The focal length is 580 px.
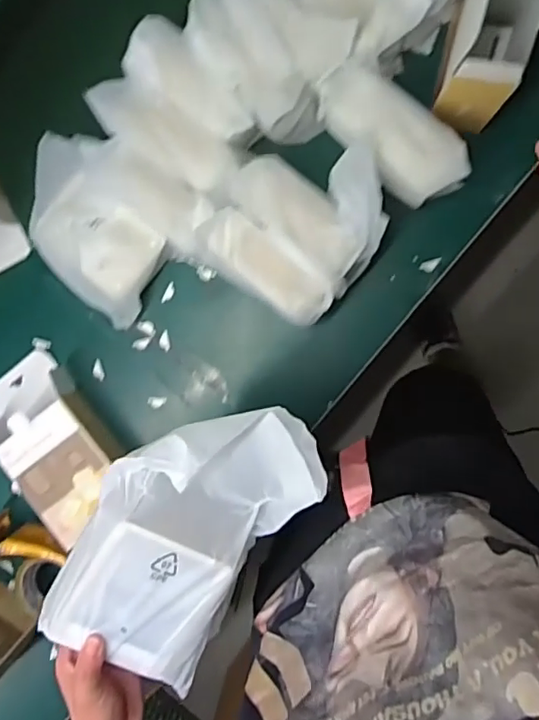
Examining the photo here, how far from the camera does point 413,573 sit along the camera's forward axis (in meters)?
0.393

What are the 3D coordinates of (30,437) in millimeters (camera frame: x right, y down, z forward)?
(-299, 97, 727)

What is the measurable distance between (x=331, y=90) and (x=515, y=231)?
0.844 metres

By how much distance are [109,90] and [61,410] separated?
1.234 ft

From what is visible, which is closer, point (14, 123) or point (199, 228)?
point (199, 228)

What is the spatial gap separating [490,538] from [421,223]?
43.7cm

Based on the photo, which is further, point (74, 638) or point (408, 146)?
point (408, 146)

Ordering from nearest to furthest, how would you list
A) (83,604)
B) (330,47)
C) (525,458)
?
(83,604)
(330,47)
(525,458)

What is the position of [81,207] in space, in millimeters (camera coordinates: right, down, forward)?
(-220, -178, 680)

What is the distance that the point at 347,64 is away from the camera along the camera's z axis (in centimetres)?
61.5

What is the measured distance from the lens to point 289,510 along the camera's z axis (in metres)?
0.481

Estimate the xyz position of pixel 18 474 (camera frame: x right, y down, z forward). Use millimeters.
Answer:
(-317, 144, 731)

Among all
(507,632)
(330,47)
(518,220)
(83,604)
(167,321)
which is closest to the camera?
(507,632)

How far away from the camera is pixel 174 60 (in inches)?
23.76

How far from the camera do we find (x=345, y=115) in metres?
0.641

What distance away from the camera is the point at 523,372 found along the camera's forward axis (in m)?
1.418

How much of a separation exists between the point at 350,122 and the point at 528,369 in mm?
984

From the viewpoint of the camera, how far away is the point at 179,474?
0.414m

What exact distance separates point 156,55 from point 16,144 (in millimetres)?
220

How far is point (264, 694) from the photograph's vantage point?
43.5cm

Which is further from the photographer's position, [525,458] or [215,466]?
[525,458]

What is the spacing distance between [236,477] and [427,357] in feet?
3.131

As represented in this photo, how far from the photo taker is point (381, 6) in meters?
0.585
